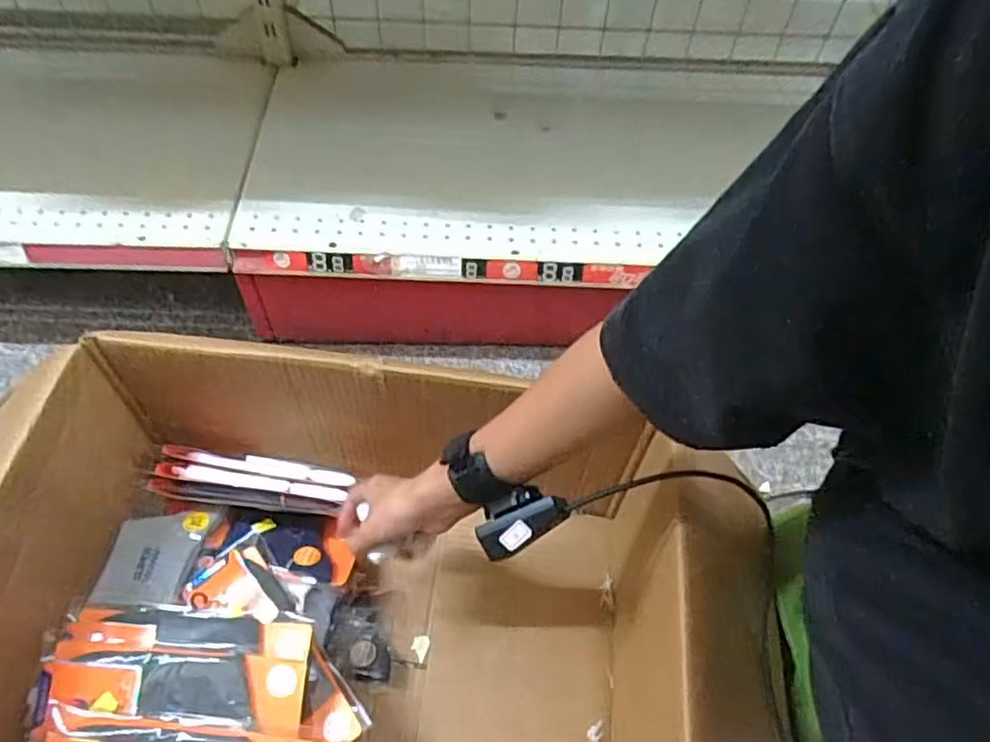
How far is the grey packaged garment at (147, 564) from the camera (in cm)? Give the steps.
Edge pixels: (90, 604), (219, 513)
Actual size ~ 16.0 cm
Size in the image = sqrt((219 - 90)**2 + (604 - 513)**2) = 158 px
Focal length ~ 680 px
Distance from the camera = focal length * actual size / size in the image = 680 * 16.0 / 158 = 68.9 cm
